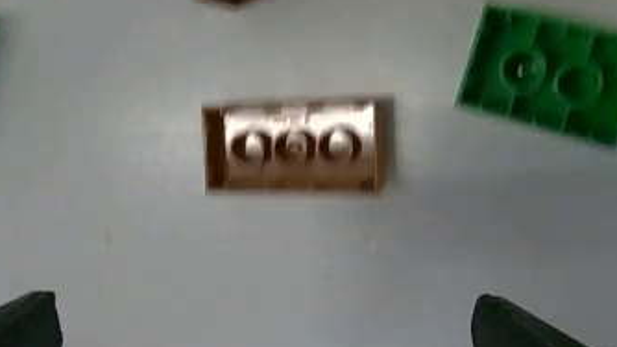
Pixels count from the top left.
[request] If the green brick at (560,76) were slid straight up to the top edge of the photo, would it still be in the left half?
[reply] no
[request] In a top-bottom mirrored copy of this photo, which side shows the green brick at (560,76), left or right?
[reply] right
